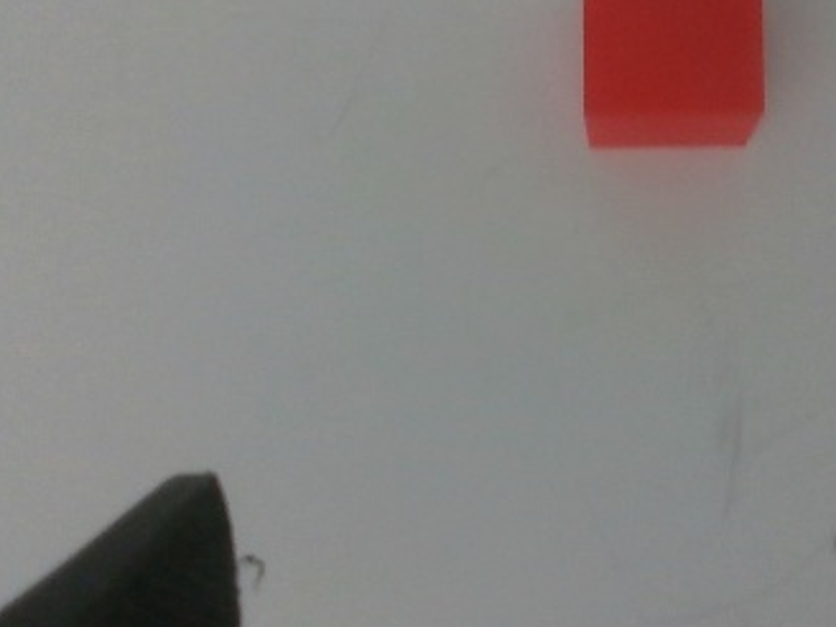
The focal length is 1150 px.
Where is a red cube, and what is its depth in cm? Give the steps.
Position in the image: (671, 39)
Endpoints: (581, 43), (762, 39)
Span in pixels = sqrt((762 - 581)^2 + (43 - 39)^2) = 181 px
Actual span ≈ 4.7 cm
Depth = focal length * actual span / span in pixels = 1150 * 4.7 / 181 = 29.9 cm
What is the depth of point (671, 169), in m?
0.35
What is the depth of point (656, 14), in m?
0.30
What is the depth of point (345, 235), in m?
0.35
